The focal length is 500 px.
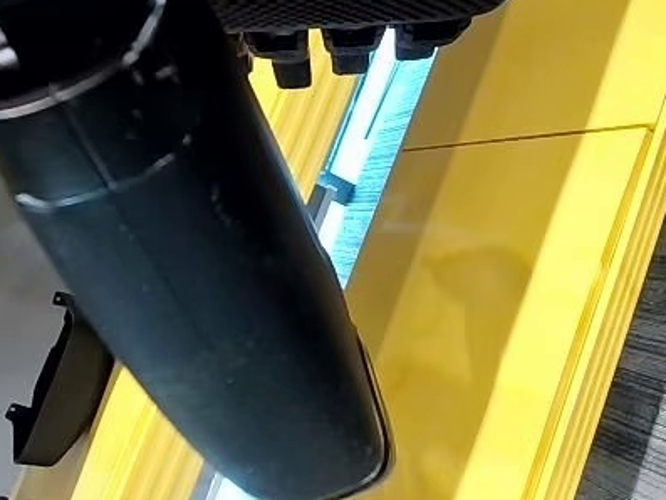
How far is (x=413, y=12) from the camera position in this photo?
7.1cm

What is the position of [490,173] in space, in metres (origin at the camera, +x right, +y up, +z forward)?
(0.207, 0.102, 0.673)

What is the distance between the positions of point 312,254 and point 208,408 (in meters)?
0.030

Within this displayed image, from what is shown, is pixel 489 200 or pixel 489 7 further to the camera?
pixel 489 200

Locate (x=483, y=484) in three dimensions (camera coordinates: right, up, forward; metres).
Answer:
(0.142, -0.221, 0.512)

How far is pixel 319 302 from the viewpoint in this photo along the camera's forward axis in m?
0.077

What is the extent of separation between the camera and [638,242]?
0.499 metres

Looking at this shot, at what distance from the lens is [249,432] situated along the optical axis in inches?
3.35

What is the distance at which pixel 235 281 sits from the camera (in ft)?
0.219

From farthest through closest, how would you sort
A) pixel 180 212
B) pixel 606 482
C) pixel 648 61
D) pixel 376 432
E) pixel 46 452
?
1. pixel 606 482
2. pixel 648 61
3. pixel 46 452
4. pixel 376 432
5. pixel 180 212

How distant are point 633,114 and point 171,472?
1.769ft

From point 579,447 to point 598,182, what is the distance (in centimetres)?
25.6

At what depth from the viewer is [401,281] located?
0.742 meters

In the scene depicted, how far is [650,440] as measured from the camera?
0.671 m

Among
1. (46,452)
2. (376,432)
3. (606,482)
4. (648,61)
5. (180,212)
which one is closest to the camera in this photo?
(180,212)

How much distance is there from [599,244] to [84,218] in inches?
20.89

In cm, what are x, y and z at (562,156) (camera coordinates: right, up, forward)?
(26.0, 10.7, 58.4)

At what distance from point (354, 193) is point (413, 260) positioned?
0.270 metres

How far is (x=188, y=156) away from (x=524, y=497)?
0.509 m

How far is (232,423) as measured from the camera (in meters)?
0.083

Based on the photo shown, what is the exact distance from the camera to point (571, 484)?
479 mm

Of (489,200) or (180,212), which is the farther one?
(489,200)
